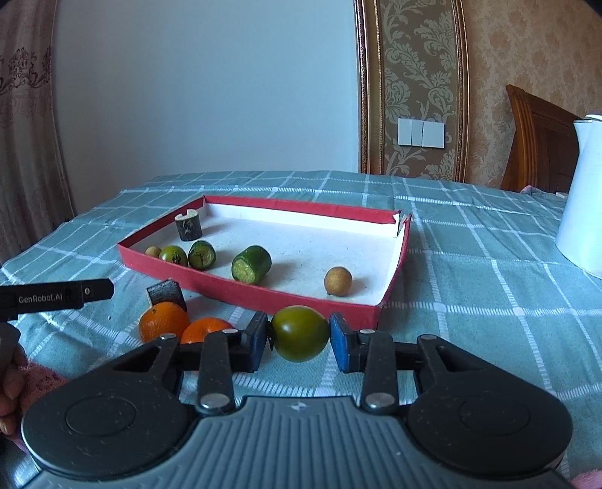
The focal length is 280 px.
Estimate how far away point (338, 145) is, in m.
0.887
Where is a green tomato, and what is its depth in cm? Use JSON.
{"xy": [300, 330], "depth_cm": 11.7}
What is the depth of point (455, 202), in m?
0.475
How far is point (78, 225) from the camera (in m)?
0.469
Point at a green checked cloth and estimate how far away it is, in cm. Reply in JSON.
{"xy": [485, 281], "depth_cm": 26.3}
